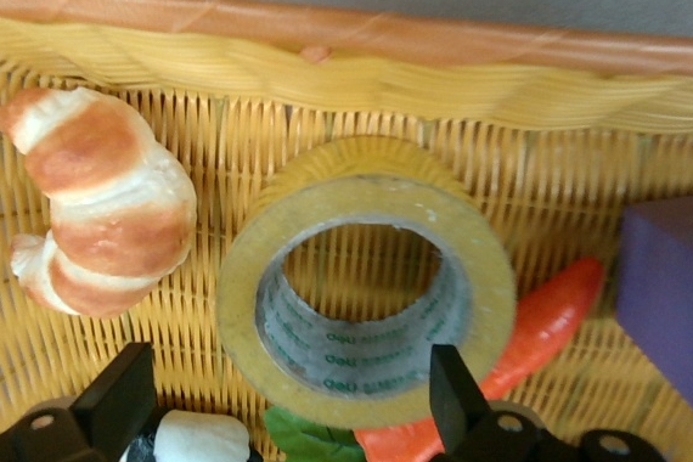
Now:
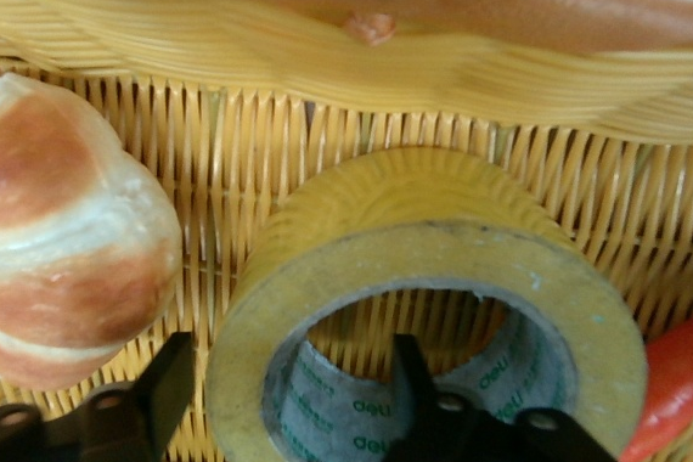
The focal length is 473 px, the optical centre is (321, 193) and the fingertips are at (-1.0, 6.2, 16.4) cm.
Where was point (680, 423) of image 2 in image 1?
[564, 337]
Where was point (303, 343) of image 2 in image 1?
[284, 277]
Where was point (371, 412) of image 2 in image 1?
[340, 341]
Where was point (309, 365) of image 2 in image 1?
[292, 305]
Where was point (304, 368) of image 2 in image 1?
[288, 306]
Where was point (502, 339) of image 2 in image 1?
[437, 282]
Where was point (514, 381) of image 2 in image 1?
[442, 307]
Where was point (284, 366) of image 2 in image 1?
[269, 285]
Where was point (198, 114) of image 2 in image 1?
[208, 116]
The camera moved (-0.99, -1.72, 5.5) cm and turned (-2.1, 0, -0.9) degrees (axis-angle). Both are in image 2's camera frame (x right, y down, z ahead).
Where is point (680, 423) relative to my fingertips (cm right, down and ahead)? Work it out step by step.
Match in image 1: (564, 337)
Lens distortion: small
Corrected for the turn = (564, 337) rotated by (2.1, 0, 0.9) degrees = (559, 322)
Shift in x = 559 - 680 = -121 px
Pixels from centre = 559 - 321 = 238 px
Depth = (focal length * move right - pixels from centre * move ahead) / shift = (473 * (-0.99) - 238 * 5.5) / (-121) = (-468.27 - 1309) / (-121) = -1777.27 / (-121) = 14.7 cm
Right of the camera: about 11.3 cm
Down from the camera: about 7.2 cm
From the fingertips = (right, down, depth) - fingertips = (11.3, 7.2, 14.7) - (-1.0, 6.2, 16.4) = (12.3, 1.0, -1.7) cm
Would closing now pinch that exact spot? no
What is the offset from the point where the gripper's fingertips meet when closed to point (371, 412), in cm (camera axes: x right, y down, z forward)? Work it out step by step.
Match in image 1: (340, 341)
Lens distortion: small
Corrected for the turn = (340, 341) rotated by (2.1, 0, 0.9) degrees = (338, 322)
Shift in y = 322 - 412 = -90 px
Pixels from centre = 322 - 193 = 129 px
Depth = (focal length * move down - pixels from centre * move ahead) / shift = (473 * (-1.72) - 129 * 5.5) / (-90) = (-813.56 - 709.5) / (-90) = -1523.06 / (-90) = 16.9 cm
Right of the camera = (x - centre x) * depth / focal length = (371 - 321) * 16.9 / 473 = 1.8 cm
Down from the camera = (y - centre y) * depth / focal length = (412 - 193) * 16.9 / 473 = 7.8 cm
From the fingertips = (right, down, depth) - fingertips = (1.8, 7.8, 16.9) - (-1.0, 6.2, 16.4) = (2.8, 1.6, 0.5) cm
Would closing now pinch that exact spot? maybe
